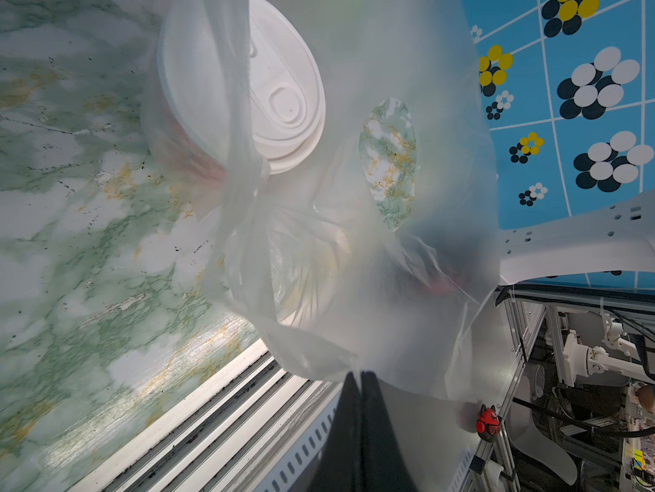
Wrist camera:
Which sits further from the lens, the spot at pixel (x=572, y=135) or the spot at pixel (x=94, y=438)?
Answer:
The spot at pixel (x=572, y=135).
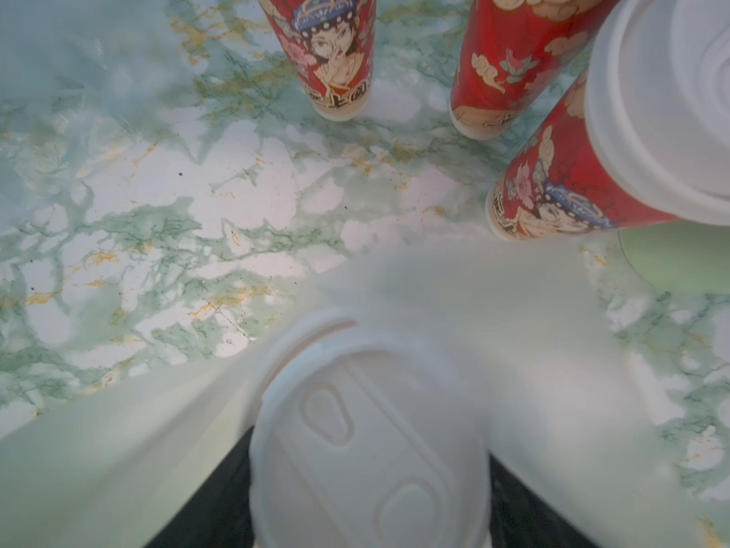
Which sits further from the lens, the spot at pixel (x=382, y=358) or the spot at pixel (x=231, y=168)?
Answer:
The spot at pixel (x=231, y=168).
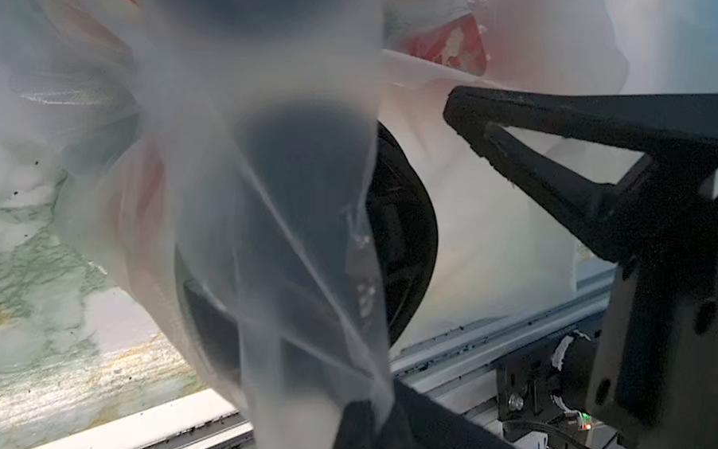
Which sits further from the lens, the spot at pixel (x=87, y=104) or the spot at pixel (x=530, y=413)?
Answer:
The spot at pixel (x=530, y=413).
